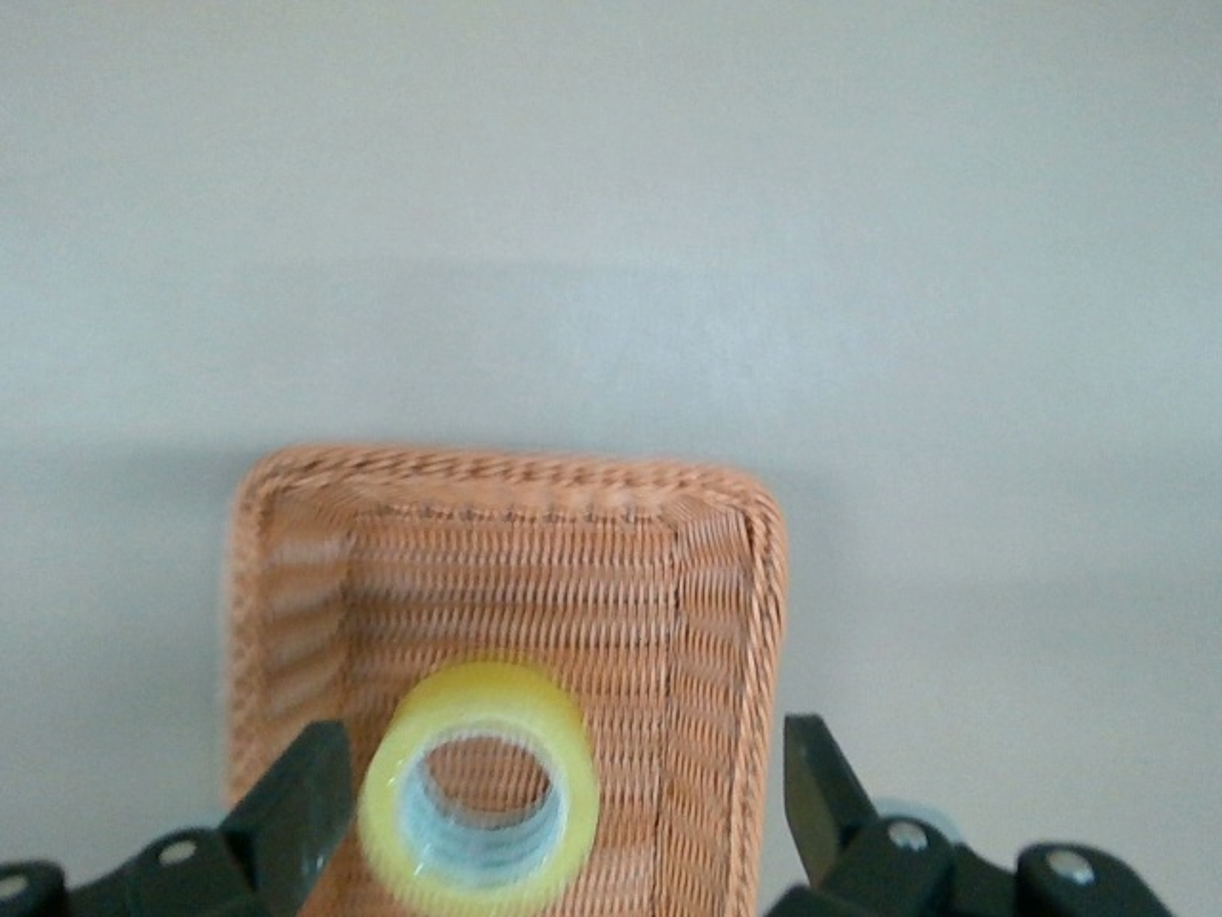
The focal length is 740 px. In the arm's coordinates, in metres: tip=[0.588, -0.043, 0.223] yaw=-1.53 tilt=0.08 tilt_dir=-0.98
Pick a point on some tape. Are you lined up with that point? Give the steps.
Tape: at (447, 860)
Going straight down, the gripper lands at: (562, 547)
Gap right in the picture ≈ -0.057 m
Gap up in the picture ≈ -0.148 m
Picture right, in the arm's axes = (cos(yaw), sin(yaw)) = (cos(-1.53), sin(-1.53)) = (0.041, -0.999)
Picture up, in the arm's axes = (-sin(yaw), cos(yaw)) = (0.999, 0.041)
Move = gap right * picture right + gap up * picture up = -0.057 * (0.041, -0.999) + (-0.148) * (0.999, 0.041) = (-0.150, 0.051) m
New position = tip + move = (0.588, -0.043) + (-0.150, 0.051) = (0.438, 0.008) m
Length of the move = sqrt((-0.150)^2 + 0.051^2) = 0.158 m
Lined up (within 0.02 m)? 0.158 >= 0.02, so no
